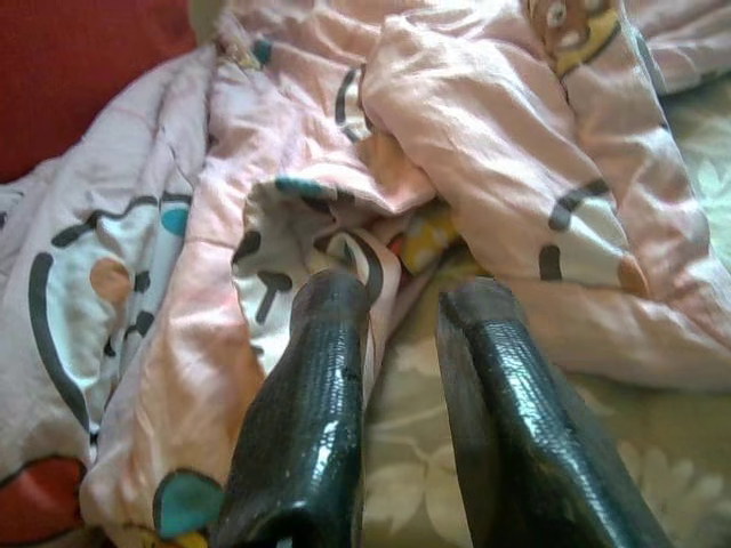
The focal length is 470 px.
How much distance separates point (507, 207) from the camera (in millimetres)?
237

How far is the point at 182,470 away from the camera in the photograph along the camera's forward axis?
0.237 metres

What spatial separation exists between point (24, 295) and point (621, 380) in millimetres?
347

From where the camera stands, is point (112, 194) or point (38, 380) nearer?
point (38, 380)

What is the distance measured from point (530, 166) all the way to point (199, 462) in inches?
9.30

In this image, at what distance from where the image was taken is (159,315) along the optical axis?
287mm

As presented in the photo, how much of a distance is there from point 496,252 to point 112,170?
0.305 metres

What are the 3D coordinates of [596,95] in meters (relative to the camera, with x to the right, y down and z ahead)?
(0.131, -0.101, 0.259)

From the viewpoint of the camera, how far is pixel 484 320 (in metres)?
0.074

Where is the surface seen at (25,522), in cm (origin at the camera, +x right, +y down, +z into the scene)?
(-19.3, 14.2, 25.7)

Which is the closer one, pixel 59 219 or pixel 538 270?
pixel 538 270

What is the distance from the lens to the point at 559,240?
0.753 feet

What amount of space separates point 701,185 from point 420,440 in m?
0.241

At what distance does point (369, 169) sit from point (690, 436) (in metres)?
0.231

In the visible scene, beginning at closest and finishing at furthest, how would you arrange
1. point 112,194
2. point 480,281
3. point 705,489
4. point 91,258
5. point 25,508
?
point 480,281
point 705,489
point 25,508
point 91,258
point 112,194

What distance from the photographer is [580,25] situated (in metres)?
0.267

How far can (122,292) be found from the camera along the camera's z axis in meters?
0.305

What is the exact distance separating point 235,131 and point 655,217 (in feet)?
1.086

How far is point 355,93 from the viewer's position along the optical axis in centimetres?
44.7

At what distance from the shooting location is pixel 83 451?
0.269m

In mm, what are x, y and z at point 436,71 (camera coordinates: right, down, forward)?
(43, -125, 284)

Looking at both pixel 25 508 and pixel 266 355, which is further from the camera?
pixel 25 508

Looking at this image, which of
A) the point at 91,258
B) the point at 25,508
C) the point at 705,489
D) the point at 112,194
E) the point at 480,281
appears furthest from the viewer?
the point at 112,194
